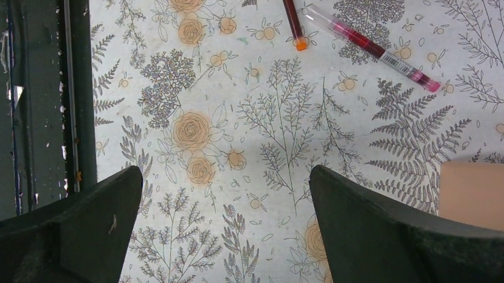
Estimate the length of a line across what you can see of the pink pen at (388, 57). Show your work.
True span ≈ 14.7 cm
Opposite edges: (304, 8), (439, 87)
Apparent span = √((439 - 304)² + (87 - 8)²) = 156 px
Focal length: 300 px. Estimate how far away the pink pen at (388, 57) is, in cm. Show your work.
Distance = focal length × true span / apparent span = 300 × 14.7 / 156 = 28.3 cm
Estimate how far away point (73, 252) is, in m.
0.084
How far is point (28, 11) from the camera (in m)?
0.338
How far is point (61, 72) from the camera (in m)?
0.330
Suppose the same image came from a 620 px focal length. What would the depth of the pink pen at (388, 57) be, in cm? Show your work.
Distance = focal length × true span / apparent span = 620 × 14.7 / 156 = 58.4 cm
